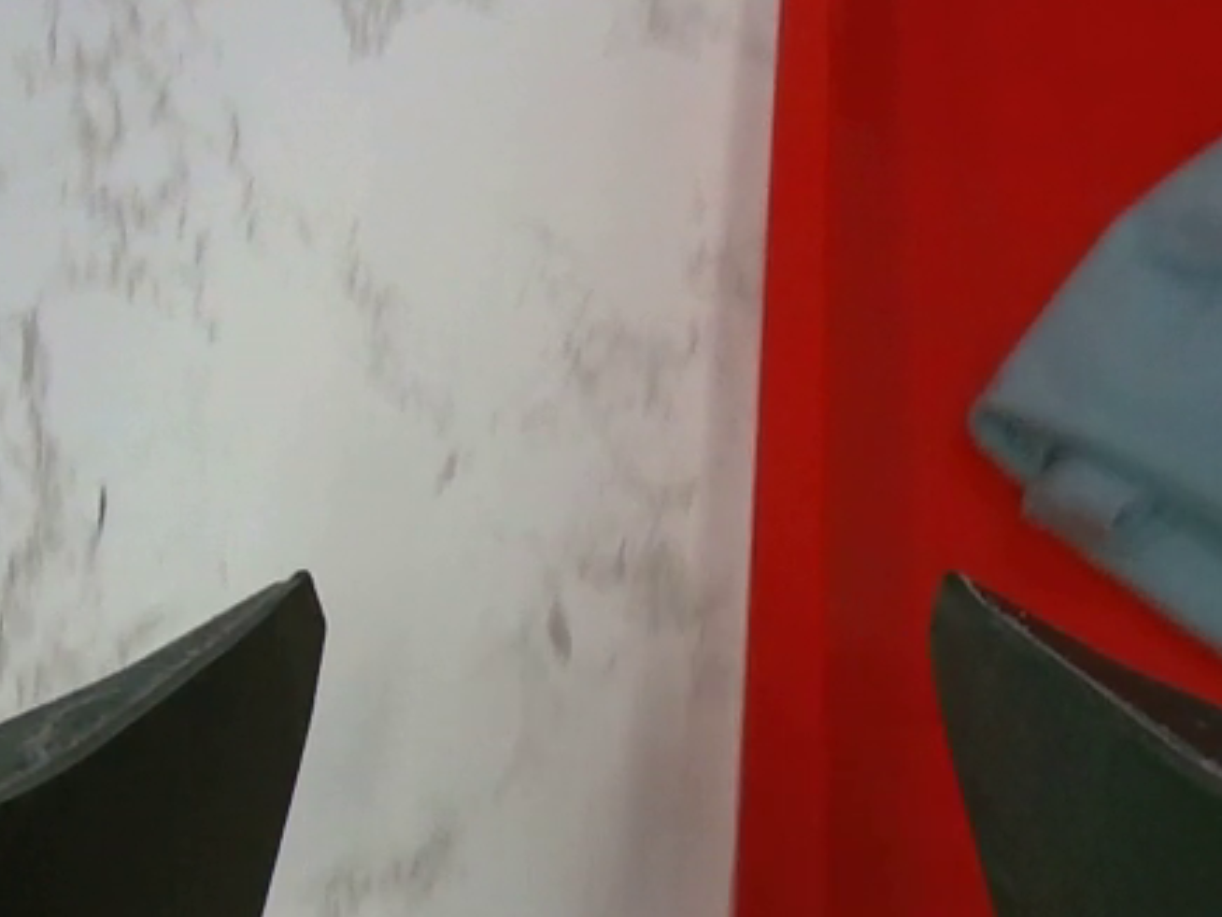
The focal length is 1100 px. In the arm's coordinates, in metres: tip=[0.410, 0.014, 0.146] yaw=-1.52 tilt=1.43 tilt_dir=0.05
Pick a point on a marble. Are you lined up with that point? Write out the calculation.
Marble: pixel (250, 203)
Going straight down, the gripper lands at: (607, 834)
Error right in the image ~ -0.114 m
Error up in the image ~ 0.190 m
Image right, in the arm's axes = (cos(yaw), sin(yaw)) = (cos(-1.52), sin(-1.52)) = (0.051, -0.999)
Image up, in the arm's axes = (-sin(yaw), cos(yaw)) = (0.999, 0.051)
Move = error right * image right + error up * image up = -0.114 * (0.051, -0.999) + 0.190 * (0.999, 0.051) = (0.184, 0.124) m
New position = tip + move = (0.410, 0.014) + (0.184, 0.124) = (0.594, 0.138) m
Distance to move = sqrt(0.184**2 + 0.124**2) = 0.222 m
Lined up (within 0.02 m)? 0.222 >= 0.02, so no
